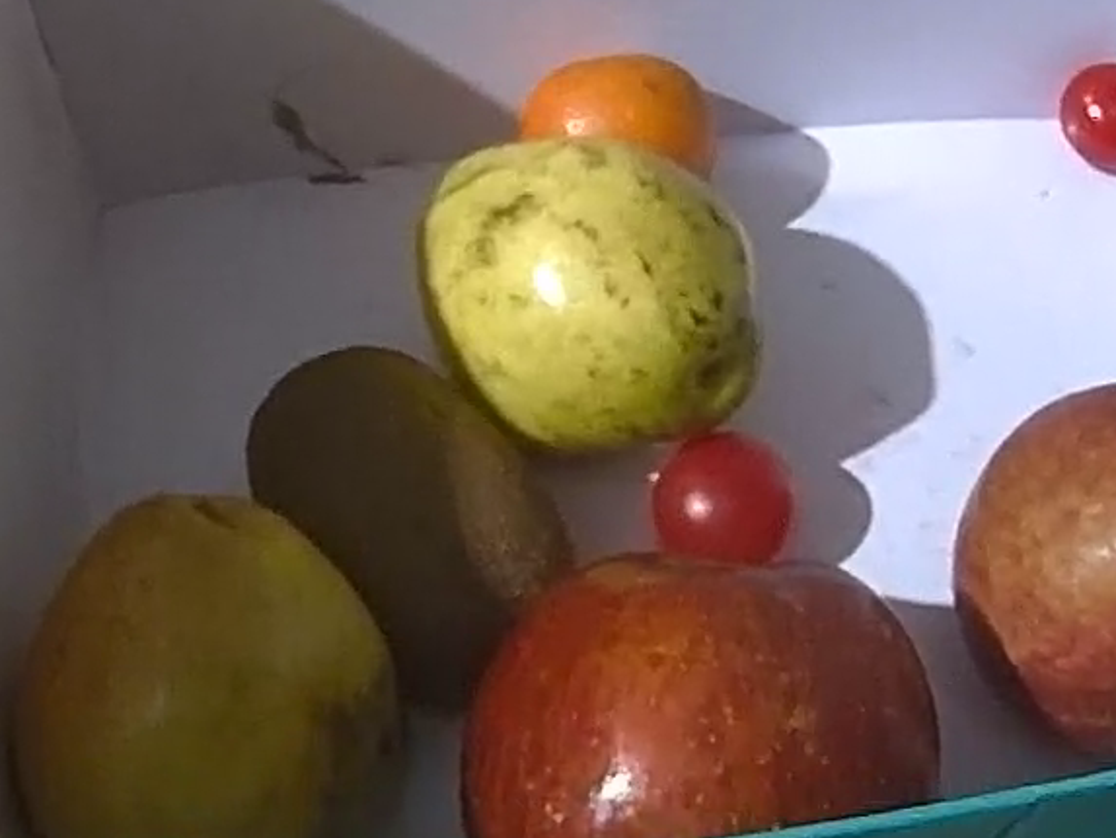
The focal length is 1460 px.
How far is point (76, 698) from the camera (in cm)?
20.5
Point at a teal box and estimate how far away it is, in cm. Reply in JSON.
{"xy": [215, 18], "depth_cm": 28.7}
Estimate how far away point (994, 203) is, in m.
0.305
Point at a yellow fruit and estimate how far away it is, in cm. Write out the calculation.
Location: (205, 694)
Edges: (16, 690), (394, 690)
Span in the image = 394 - 16 = 378 px
Actual span ~ 5.7 cm
Distance = focal length * actual span / span in the image = 1460 * 5.7 / 378 = 22.0 cm
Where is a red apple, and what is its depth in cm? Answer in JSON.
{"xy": [659, 704], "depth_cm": 18.3}
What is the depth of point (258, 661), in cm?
20.8
